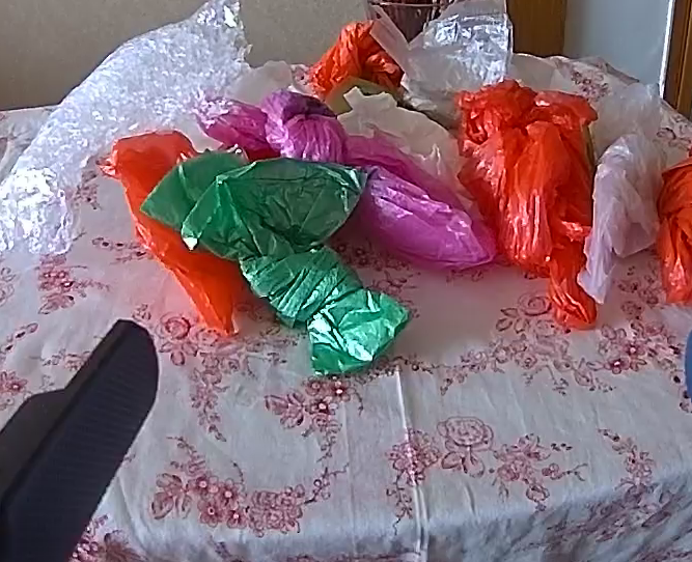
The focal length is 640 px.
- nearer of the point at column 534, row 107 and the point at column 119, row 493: The point at column 119, row 493.
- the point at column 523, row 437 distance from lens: 240 mm.
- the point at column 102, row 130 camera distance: 331 mm.
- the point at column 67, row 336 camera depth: 295 mm.
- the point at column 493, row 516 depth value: 217 mm.
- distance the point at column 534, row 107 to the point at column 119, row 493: 279 mm.
